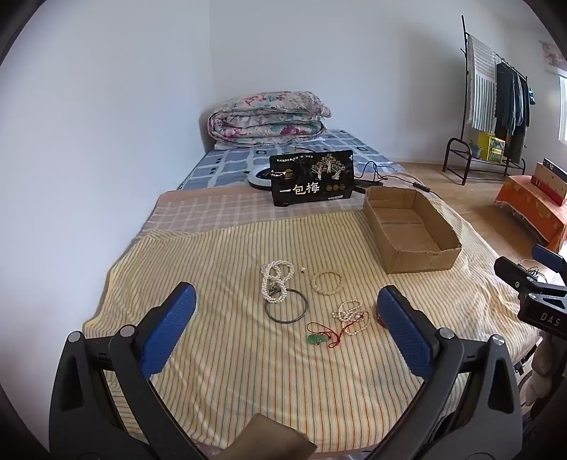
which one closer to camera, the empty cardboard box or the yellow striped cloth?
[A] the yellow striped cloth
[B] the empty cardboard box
[A]
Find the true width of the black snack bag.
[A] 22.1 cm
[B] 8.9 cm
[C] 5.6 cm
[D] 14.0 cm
[D]
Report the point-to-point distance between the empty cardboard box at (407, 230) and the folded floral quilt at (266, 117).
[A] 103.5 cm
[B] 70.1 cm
[A]
